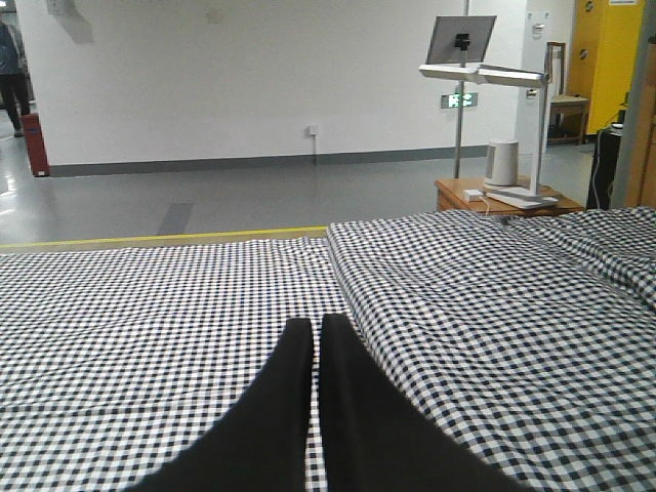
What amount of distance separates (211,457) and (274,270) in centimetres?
126.3

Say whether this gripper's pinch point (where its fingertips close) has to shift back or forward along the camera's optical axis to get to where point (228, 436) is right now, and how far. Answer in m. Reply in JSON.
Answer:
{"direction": "back", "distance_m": 0.049}

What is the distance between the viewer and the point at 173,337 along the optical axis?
1.017m

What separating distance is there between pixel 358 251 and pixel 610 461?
75.5 cm

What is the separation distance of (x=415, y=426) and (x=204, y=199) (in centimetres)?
392.4

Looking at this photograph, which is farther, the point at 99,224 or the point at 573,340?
the point at 99,224

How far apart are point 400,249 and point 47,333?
0.806 m

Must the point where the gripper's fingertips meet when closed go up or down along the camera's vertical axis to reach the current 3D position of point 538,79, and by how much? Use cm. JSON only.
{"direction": "up", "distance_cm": 44.7}

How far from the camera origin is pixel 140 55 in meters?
4.470

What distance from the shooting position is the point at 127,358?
0.955 m

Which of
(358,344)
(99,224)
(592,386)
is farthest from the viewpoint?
(99,224)

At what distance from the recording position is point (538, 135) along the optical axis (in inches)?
65.61

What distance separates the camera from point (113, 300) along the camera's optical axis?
1186 millimetres

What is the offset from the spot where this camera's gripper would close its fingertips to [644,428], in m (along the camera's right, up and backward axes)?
(0.392, -0.215, -0.490)

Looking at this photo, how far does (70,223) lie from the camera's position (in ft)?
11.410

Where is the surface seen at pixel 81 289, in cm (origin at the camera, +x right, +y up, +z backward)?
(-57.5, -16.1, -125.1)

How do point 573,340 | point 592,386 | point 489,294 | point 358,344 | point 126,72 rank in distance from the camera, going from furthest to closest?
point 126,72
point 489,294
point 573,340
point 592,386
point 358,344

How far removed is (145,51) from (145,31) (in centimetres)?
16.8

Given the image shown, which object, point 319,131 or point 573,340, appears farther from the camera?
point 319,131

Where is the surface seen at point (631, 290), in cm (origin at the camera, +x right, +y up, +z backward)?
(64.7, -13.7, -105.0)

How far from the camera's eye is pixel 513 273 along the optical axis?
3.489 feet

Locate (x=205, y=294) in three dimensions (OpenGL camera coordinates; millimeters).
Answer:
(-262, -167, -1199)

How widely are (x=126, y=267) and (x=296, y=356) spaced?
4.548ft

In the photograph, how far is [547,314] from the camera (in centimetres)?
89.0

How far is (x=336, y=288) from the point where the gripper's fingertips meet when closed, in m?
1.092

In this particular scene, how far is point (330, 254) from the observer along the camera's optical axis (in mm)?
1377
